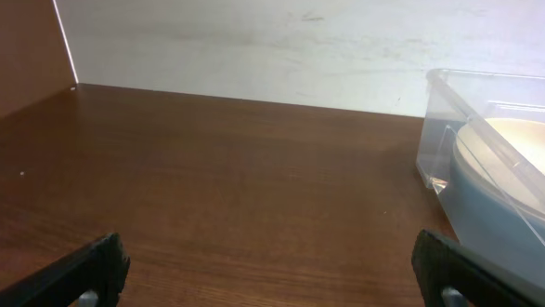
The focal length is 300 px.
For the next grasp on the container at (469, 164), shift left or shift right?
Right.
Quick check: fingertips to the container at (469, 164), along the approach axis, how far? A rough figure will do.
Something like 20 centimetres.
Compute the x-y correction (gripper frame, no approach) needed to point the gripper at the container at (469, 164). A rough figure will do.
Move the gripper 20 centimetres right and 9 centimetres down.
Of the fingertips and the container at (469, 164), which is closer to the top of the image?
The container at (469, 164) is nearer the top of the image than the fingertips.
